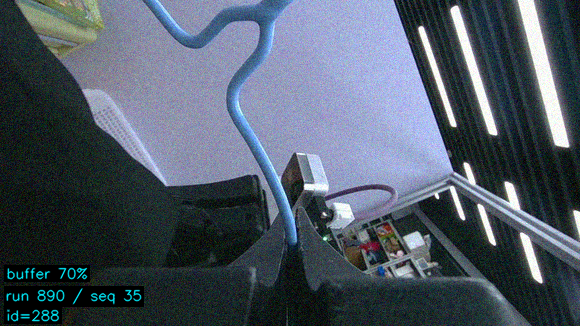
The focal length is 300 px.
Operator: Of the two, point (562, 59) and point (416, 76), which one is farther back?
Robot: point (562, 59)
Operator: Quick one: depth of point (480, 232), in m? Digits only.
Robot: 3.97
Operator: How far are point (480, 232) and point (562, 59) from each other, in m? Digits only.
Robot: 2.75
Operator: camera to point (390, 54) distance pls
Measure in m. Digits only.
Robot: 0.81
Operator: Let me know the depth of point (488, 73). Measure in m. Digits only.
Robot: 2.54
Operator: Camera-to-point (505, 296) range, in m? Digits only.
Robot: 3.71
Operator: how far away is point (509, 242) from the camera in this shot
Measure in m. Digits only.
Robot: 3.32
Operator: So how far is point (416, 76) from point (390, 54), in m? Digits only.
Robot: 0.10
